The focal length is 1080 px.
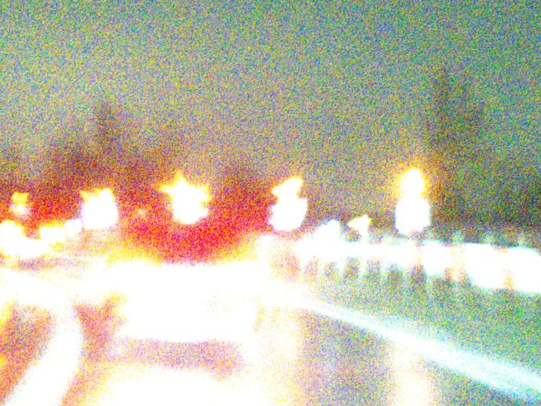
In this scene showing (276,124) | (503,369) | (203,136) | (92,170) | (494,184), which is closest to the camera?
(503,369)

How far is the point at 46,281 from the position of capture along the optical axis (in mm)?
29974

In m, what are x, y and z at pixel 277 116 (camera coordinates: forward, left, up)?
(31.69, -0.20, 2.40)

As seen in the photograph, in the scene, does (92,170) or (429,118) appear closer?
(429,118)

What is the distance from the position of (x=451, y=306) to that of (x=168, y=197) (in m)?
17.1

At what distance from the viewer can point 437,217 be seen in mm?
24389

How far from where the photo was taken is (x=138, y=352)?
1075cm

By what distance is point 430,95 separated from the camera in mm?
24186

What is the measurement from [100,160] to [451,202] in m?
24.5

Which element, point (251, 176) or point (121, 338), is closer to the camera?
point (121, 338)

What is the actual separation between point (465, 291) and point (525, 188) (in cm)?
450

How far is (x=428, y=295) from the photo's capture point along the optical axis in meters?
24.3

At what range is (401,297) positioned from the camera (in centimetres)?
2434

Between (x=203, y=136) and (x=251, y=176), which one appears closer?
(x=251, y=176)

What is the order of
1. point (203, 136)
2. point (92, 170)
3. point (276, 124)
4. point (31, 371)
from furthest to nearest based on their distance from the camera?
point (92, 170)
point (203, 136)
point (276, 124)
point (31, 371)

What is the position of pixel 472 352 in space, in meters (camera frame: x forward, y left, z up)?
(14.33, -2.71, -1.91)

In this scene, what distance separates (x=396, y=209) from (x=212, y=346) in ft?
46.4

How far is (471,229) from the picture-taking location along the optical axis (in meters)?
24.4

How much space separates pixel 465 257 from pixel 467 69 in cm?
481

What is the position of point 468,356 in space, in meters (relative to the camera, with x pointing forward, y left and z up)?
(13.62, -2.52, -1.86)

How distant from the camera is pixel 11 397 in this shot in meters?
10.2

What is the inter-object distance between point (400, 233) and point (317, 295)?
7.82 meters

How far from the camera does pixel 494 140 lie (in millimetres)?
24147
